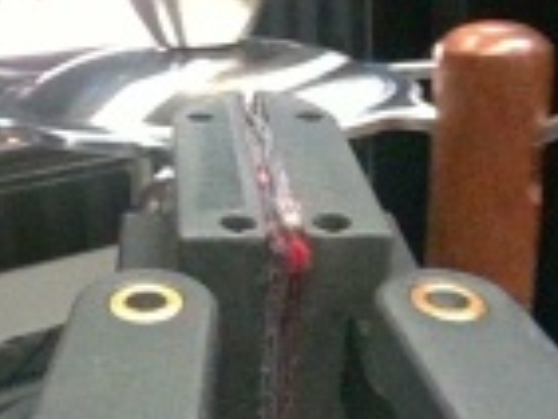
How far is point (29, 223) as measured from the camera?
2098mm

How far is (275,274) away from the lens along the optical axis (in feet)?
0.273

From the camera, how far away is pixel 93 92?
0.164 metres

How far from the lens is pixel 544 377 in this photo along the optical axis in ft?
0.226

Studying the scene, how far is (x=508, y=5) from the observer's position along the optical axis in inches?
61.40

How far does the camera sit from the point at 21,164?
1.126 meters

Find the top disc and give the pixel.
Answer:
[199, 84]

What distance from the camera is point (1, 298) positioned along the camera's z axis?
169.7cm

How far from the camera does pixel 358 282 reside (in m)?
0.085

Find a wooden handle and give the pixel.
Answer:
(492,156)
